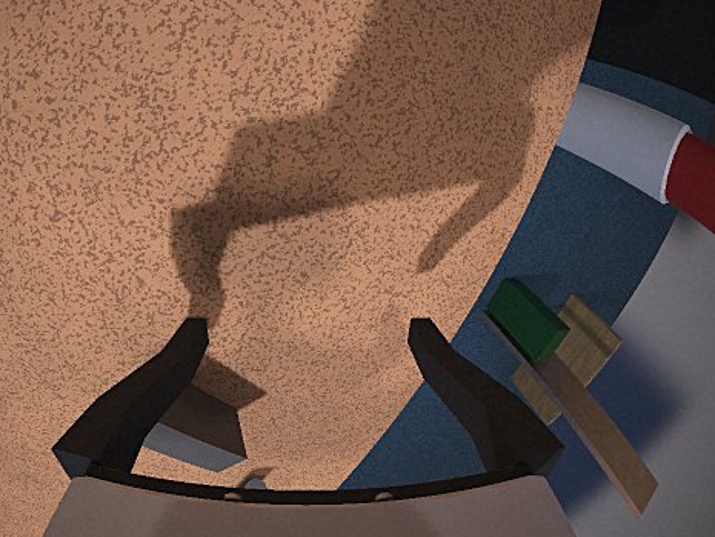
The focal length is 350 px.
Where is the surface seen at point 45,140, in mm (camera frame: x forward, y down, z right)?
(79, -45, -104)

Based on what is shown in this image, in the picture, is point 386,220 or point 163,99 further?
point 386,220

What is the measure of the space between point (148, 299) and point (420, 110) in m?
0.141

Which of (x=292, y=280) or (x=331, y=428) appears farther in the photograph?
(x=331, y=428)

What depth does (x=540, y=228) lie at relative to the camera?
163.1cm

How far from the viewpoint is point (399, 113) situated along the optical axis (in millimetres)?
131

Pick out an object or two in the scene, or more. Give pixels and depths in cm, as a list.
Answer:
- block (199,431): 14.8 cm

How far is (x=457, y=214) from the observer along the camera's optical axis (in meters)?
0.176

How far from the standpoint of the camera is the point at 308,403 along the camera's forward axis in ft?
0.725

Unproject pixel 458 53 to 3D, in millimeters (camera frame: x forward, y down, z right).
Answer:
(125, -90, 46)

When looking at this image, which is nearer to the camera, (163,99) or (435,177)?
(163,99)

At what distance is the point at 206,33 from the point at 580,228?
7.362ft

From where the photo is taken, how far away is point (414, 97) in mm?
130

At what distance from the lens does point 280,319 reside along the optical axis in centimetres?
16.8

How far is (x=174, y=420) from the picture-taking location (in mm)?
137

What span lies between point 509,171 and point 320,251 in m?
0.112

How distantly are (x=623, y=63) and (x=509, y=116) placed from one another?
1389 mm

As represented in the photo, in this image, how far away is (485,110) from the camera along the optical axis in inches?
5.74
